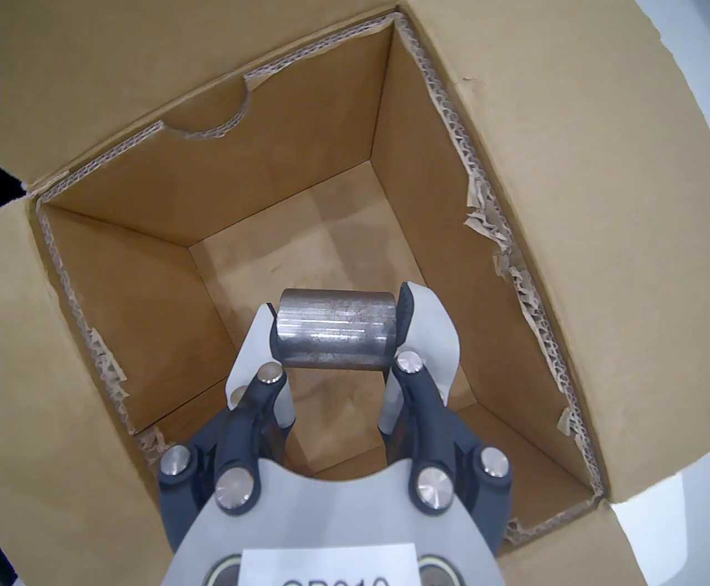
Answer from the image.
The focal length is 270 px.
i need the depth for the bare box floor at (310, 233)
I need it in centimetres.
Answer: 28.5 cm.
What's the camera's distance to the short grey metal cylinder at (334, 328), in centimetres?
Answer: 10.9 cm.
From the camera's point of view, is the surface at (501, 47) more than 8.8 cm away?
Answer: Yes.
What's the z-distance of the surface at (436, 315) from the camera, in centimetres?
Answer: 9.9 cm.
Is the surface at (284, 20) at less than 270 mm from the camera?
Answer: Yes.
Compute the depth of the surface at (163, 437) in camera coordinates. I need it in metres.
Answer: 0.150 m.
